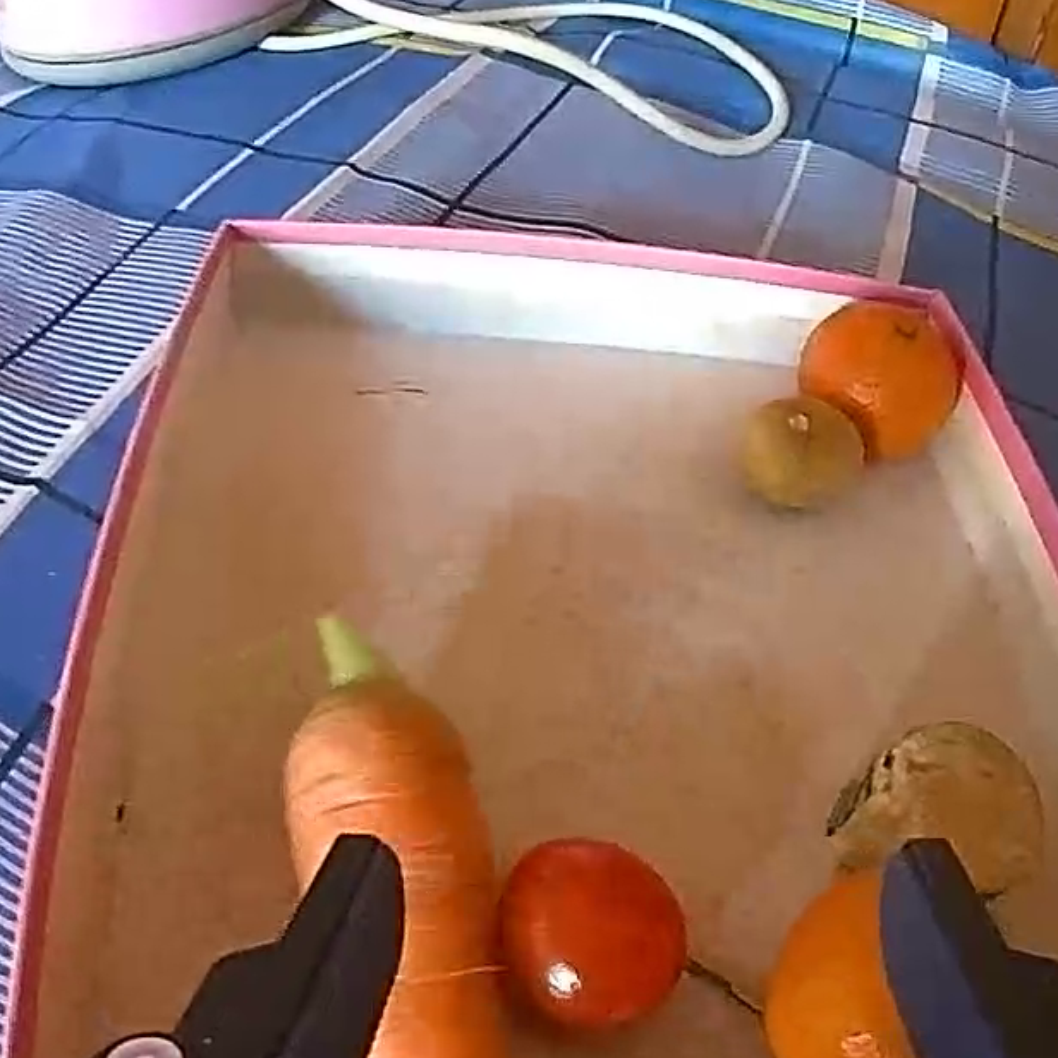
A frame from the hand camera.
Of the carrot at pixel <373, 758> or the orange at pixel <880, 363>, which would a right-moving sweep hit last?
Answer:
The orange
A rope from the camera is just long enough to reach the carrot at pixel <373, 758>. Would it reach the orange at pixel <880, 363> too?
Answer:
No
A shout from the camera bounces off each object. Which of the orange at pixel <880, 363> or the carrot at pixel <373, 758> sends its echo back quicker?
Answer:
The carrot
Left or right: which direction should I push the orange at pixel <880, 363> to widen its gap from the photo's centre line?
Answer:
Right
